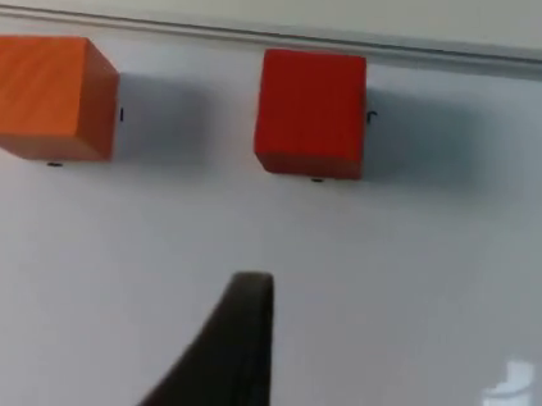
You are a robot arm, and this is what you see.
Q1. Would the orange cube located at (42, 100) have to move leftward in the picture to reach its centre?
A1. No

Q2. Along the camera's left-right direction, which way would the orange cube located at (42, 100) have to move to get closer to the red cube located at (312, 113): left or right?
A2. Right

